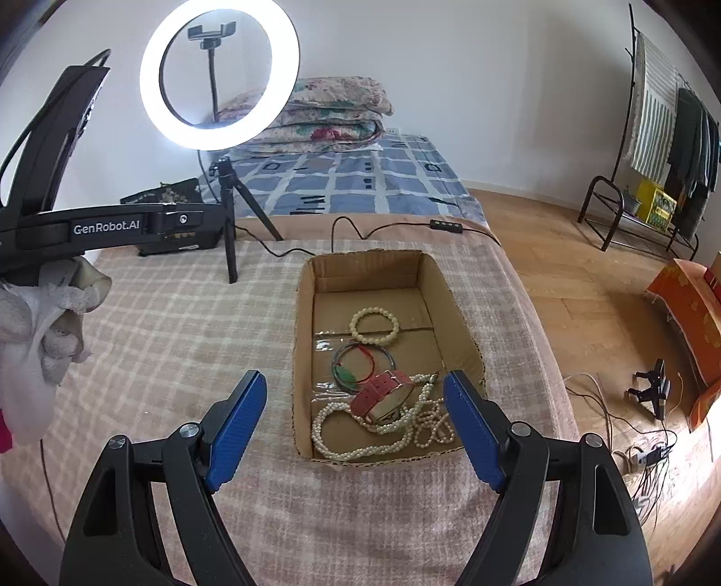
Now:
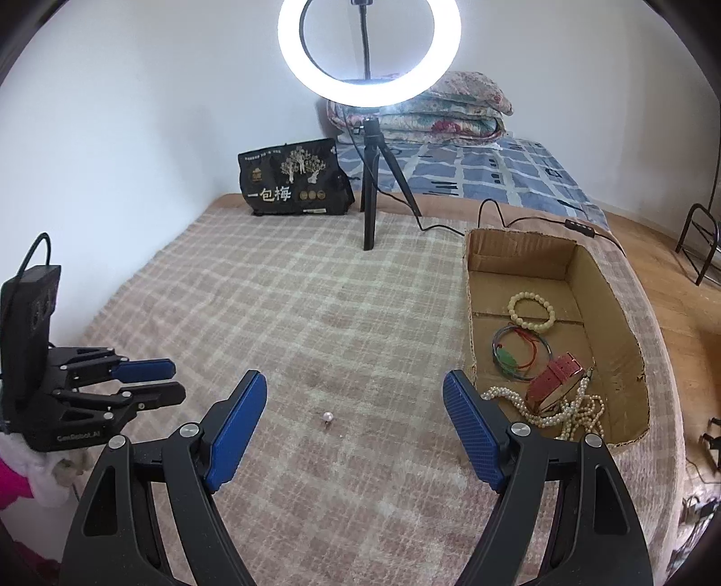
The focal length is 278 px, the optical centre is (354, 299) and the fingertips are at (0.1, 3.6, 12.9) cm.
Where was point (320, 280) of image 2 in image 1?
[191, 320]
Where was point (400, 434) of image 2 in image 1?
[259, 449]
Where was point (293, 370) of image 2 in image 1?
[176, 406]
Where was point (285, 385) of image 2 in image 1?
[173, 418]
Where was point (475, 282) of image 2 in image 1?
[322, 304]
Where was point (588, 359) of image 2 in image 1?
[436, 364]
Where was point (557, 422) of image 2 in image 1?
[394, 429]
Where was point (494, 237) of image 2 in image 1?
[334, 260]
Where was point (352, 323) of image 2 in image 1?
[217, 358]
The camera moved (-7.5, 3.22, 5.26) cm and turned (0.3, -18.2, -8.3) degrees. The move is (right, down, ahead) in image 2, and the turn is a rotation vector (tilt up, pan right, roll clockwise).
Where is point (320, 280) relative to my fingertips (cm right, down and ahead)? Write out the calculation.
Same point in image 1: (191, 320)
Lens distortion: too large to triangulate
Depth by eye ~ 37.2 cm
Right of the camera = (x - centre x) * depth / focal length = (320 - 354) * 37.2 / 278 = -4.5 cm
Down from the camera = (y - centre y) * depth / focal length = (280 - 299) * 37.2 / 278 = -2.5 cm
Offset = (right, down, depth) - fingertips = (-4.5, -2.5, 37.2) - (0.1, 3.6, 12.9) = (-4.6, -6.1, 24.3) cm
Between the fingers? no
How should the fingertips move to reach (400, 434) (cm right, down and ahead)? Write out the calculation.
Same point in image 1: (259, 449)
Lens distortion: too large to triangulate
Depth by eye ~ 20.9 cm
Right of the camera ~ 3.8 cm
Down from the camera ~ 11.2 cm
Offset = (right, down, depth) - fingertips = (3.8, 11.2, 20.9) - (0.1, 3.6, 12.9) = (3.7, 7.6, 8.0) cm
Between the fingers? no
